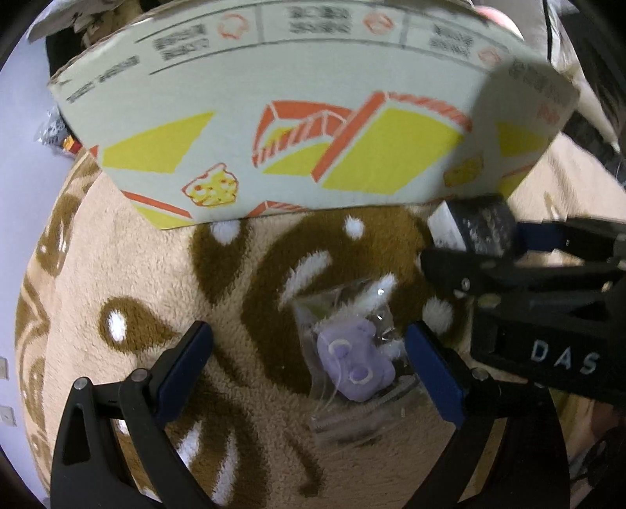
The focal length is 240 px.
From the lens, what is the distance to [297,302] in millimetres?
116

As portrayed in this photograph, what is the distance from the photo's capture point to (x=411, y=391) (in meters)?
0.097

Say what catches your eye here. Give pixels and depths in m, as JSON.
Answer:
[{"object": "bagged purple toy", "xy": [351, 367], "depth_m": 0.099}]

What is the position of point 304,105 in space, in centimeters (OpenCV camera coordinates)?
(-0.2, -4.9, 6.8)

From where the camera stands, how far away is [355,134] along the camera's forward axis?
0.082 metres

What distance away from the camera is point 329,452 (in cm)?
8.9

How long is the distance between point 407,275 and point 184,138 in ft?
0.394

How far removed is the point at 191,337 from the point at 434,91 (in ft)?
0.442

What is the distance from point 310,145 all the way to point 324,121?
12 mm

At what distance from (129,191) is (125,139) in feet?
0.110

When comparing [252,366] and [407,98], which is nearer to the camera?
[407,98]

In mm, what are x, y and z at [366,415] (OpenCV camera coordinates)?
(28, 77, 95)

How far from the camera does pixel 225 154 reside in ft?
0.275

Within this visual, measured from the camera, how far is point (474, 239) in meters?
0.096

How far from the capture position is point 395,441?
0.088 m

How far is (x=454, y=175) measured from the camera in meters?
0.105

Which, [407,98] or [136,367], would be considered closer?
[407,98]

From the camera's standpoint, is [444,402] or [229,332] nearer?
[444,402]
